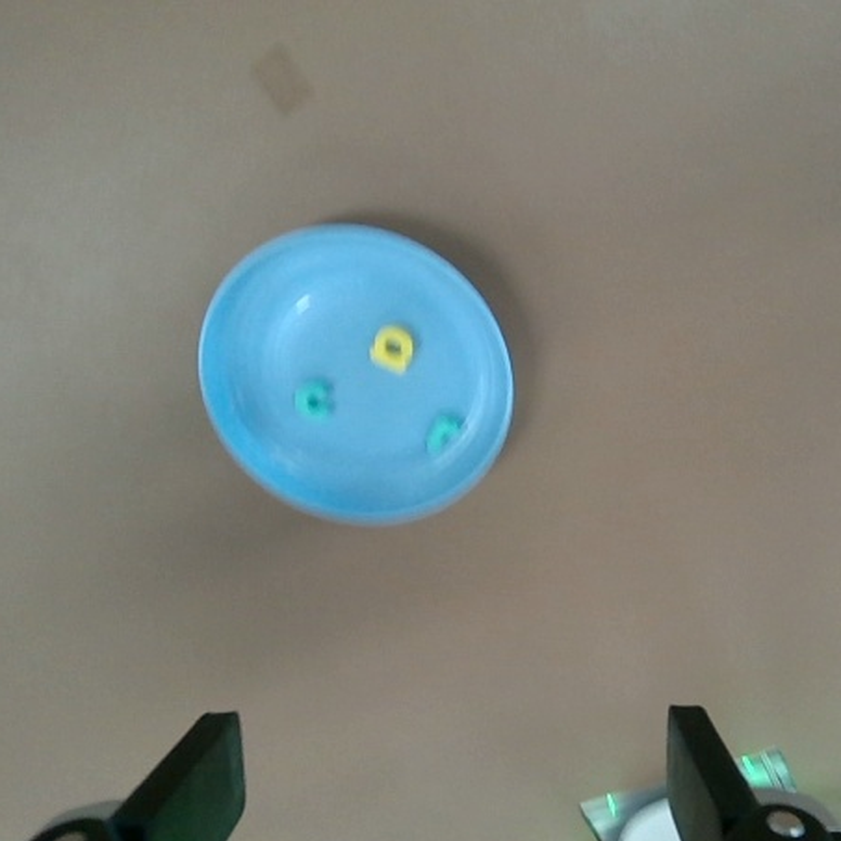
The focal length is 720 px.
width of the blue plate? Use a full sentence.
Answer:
The real-world width of the blue plate is close to 19.5 centimetres.
